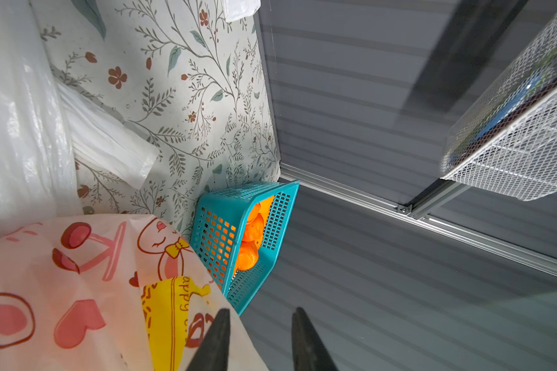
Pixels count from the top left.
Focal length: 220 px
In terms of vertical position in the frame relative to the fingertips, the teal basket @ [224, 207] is further up.
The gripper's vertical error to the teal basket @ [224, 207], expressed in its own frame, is 7.7 centimetres down.
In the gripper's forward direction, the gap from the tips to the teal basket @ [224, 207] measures 22.6 centimetres.
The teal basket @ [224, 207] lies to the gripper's left.
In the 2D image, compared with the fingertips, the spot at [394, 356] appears lower.
